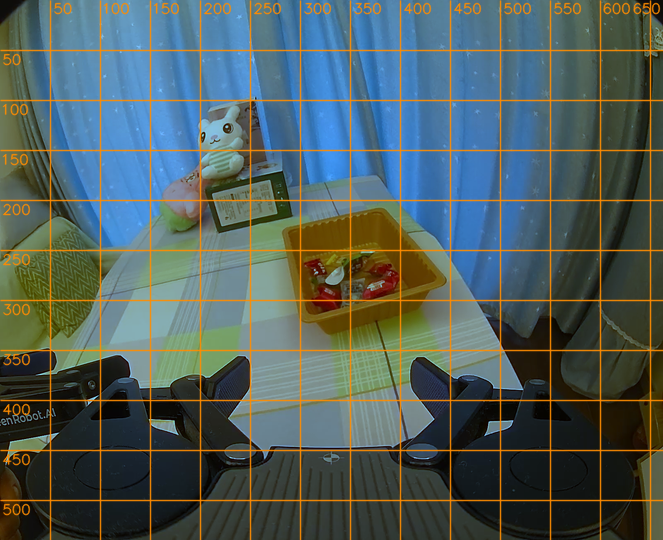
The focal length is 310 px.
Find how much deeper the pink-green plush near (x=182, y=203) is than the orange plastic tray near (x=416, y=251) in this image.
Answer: Approximately 265mm
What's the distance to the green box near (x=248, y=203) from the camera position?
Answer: Approximately 742mm
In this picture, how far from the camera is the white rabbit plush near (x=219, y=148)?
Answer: Approximately 687mm
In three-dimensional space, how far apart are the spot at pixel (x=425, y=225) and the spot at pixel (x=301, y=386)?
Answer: Approximately 897mm
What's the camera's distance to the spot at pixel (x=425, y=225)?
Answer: Approximately 1119mm
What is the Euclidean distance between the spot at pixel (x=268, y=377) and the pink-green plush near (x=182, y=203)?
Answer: Approximately 586mm
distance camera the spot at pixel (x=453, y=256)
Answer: Approximately 1167mm
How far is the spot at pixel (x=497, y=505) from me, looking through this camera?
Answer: Approximately 38mm
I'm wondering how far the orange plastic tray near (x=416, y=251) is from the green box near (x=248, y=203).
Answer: Approximately 449mm
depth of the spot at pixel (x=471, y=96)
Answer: Approximately 770mm
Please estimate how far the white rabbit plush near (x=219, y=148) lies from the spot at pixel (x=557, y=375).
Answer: Approximately 1543mm
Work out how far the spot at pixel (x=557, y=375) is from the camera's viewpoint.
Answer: Approximately 1083mm
